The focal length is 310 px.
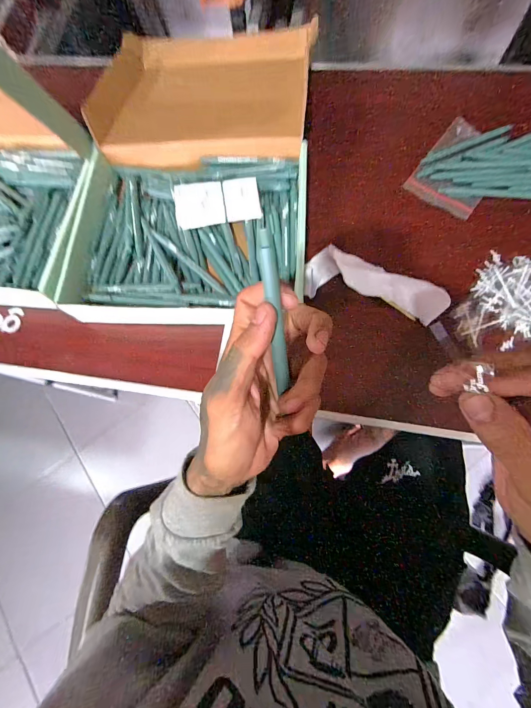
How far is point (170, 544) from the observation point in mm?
243

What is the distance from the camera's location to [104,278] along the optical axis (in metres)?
0.427

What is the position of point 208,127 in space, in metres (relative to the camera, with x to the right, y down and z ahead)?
(-0.098, -0.389, 0.536)

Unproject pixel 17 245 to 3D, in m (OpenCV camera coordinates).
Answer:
(-0.334, -0.146, 0.421)

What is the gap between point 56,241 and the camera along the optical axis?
41.4 cm

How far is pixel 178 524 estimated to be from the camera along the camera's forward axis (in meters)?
0.242

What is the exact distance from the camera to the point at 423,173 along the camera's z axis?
17.69 inches

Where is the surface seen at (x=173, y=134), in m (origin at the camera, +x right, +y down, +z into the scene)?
(-0.158, -0.376, 0.536)

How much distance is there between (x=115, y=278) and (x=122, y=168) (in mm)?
182

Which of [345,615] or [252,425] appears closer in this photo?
[252,425]

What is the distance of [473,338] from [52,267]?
0.539m

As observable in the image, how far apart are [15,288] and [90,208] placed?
5.76 inches

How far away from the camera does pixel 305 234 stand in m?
0.413

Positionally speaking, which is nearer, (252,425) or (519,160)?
(252,425)

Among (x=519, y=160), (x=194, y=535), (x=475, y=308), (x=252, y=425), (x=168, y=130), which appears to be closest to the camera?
(x=252, y=425)

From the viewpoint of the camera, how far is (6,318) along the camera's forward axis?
43.6cm

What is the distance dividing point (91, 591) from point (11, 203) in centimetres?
53.5

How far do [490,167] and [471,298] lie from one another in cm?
21.1

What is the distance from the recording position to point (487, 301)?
15.74 inches

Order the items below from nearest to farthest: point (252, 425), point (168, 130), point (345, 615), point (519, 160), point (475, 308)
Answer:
point (252, 425)
point (345, 615)
point (475, 308)
point (519, 160)
point (168, 130)

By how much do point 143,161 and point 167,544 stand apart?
0.519m

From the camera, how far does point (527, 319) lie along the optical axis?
1.272 ft

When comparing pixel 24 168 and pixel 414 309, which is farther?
pixel 24 168
